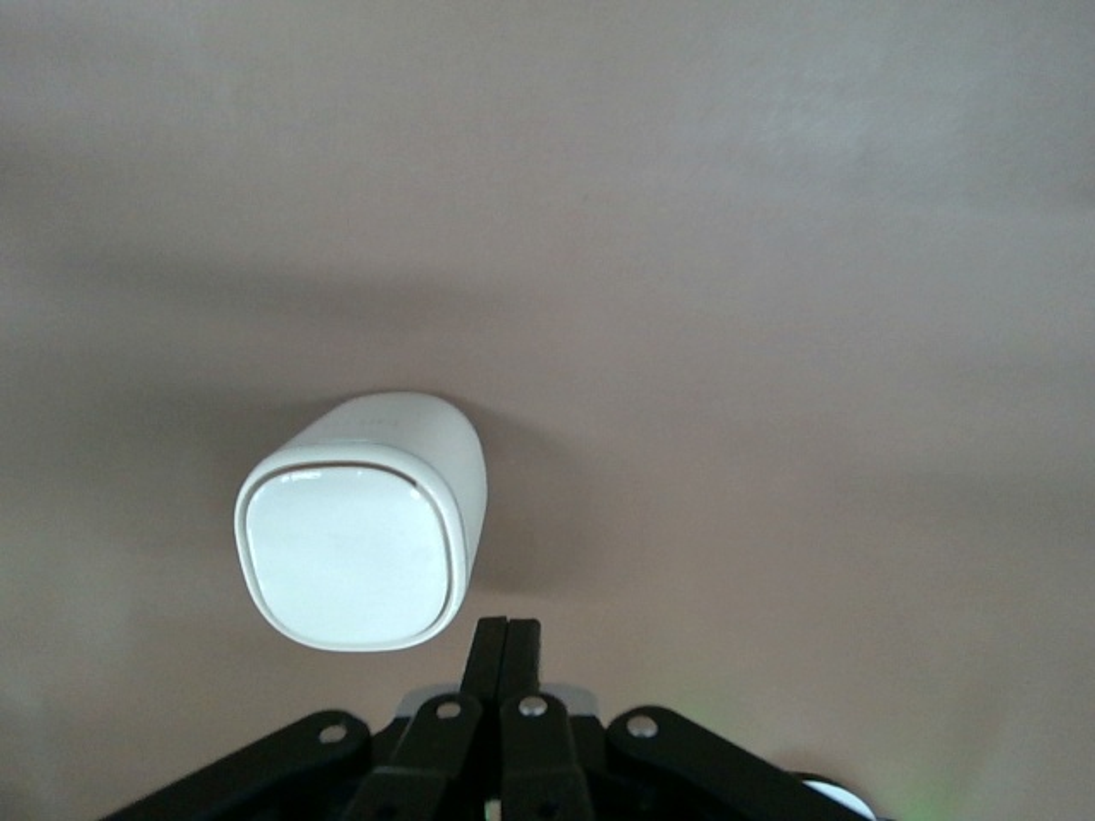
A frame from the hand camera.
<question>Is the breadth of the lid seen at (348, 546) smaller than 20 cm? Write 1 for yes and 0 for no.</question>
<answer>1</answer>
